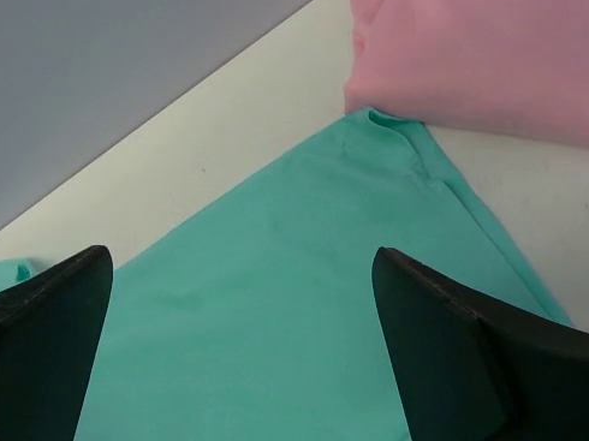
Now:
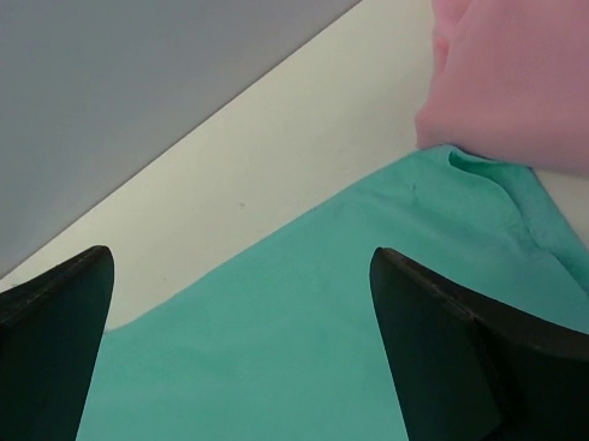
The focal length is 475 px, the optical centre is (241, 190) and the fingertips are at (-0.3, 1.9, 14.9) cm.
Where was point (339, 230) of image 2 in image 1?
[286, 180]
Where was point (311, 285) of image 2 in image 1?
[266, 226]
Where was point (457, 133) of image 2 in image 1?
[374, 97]
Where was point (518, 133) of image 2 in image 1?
[415, 96]
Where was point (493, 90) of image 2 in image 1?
[398, 65]
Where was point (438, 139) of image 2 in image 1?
[360, 102]
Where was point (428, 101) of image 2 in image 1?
[352, 76]
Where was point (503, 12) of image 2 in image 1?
[402, 15]
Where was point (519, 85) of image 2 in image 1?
[415, 61]
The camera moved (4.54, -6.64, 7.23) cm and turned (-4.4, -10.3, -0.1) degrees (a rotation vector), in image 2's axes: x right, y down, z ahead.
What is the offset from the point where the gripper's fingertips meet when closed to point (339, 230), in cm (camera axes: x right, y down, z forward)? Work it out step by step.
Same point in image 1: (286, 180)
Lens distortion: small
With the camera's turn undone = (286, 180) rotated by (4.4, 10.3, 0.1) degrees = (375, 142)
Shift in y = 142 - 230 = -88 px
Pixels from centre = 142 - 190 = -48 px
Depth = (focal length * move down - pixels from centre * move ahead) / shift = (475 * (-6.64) - (-48) * 7.23) / (-88) = (-3154 - (-347.04)) / (-88) = -2806.96 / (-88) = 31.9 cm
Right of the camera = (x - centre x) * depth / focal length = (339 - 241) * 31.9 / 475 = 6.6 cm
Down from the camera = (y - centre y) * depth / focal length = (230 - 190) * 31.9 / 475 = 2.7 cm
Offset = (right, down, depth) - fingertips = (6.6, 2.7, 31.9) - (-0.3, 1.9, 14.9) = (6.9, 0.8, 17.0) cm
If I closed now, would that point be between the fingertips? no
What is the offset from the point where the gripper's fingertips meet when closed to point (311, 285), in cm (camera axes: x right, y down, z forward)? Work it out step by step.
Same point in image 1: (266, 226)
Lens distortion: small
With the camera's turn undone = (266, 226) rotated by (4.4, 10.3, 0.1) degrees = (353, 190)
Shift in y = 190 - 285 = -95 px
Pixels from centre = 190 - 190 = 0 px
Depth = (focal length * move down - pixels from centre * move ahead) / shift = (475 * (-6.64) - 0 * 7.23) / (-95) = (-3154 - 0) / (-95) = -3154 / (-95) = 33.2 cm
Right of the camera = (x - centre x) * depth / focal length = (311 - 241) * 33.2 / 475 = 4.9 cm
Down from the camera = (y - centre y) * depth / focal length = (285 - 190) * 33.2 / 475 = 6.6 cm
Offset = (right, down, depth) - fingertips = (4.9, 6.6, 33.2) - (-0.3, 1.9, 14.9) = (5.2, 4.7, 18.3) cm
If I closed now, would that point be between the fingertips? no
